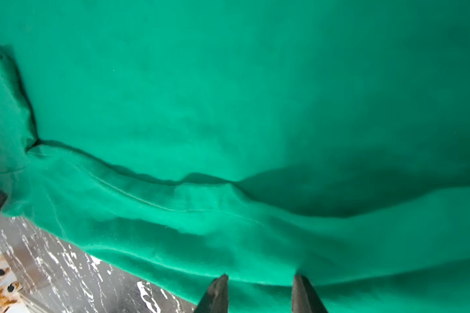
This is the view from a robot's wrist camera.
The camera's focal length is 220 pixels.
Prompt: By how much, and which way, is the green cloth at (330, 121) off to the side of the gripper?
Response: Approximately 2.5 cm right.

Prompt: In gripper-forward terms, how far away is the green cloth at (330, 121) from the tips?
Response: 1.8 cm.

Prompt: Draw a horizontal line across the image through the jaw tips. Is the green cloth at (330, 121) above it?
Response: Yes.

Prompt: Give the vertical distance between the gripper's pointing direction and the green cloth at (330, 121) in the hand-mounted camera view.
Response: 6.4 cm up in the tool frame.

